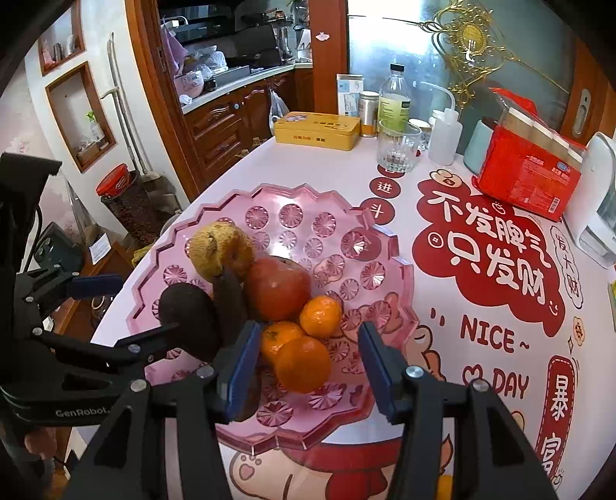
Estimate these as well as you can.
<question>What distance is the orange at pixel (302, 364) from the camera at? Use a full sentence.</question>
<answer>From the lens, the orange at pixel (302, 364) is about 16.2 cm away.</answer>
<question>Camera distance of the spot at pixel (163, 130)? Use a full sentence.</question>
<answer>The spot at pixel (163, 130) is at a depth of 80.3 cm.</answer>
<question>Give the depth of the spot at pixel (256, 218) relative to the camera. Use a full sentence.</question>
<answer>The range from the camera to the spot at pixel (256, 218) is 28.5 cm.</answer>
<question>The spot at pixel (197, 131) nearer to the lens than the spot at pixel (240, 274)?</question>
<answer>No.</answer>
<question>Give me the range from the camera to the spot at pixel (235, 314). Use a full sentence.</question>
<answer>Judging by eye, the spot at pixel (235, 314) is 19.6 cm from the camera.</answer>
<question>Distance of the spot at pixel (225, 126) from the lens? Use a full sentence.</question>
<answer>The distance between the lens and the spot at pixel (225, 126) is 118.7 cm.</answer>
